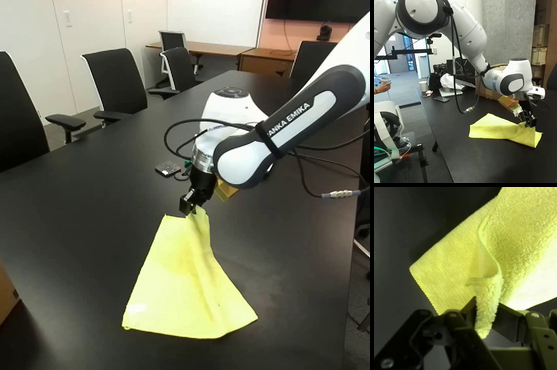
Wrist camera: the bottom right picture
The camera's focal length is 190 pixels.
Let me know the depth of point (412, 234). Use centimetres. 21.3
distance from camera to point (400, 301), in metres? 0.261
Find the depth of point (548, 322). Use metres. 0.128
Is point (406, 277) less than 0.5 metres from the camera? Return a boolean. true
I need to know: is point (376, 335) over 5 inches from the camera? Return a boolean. true
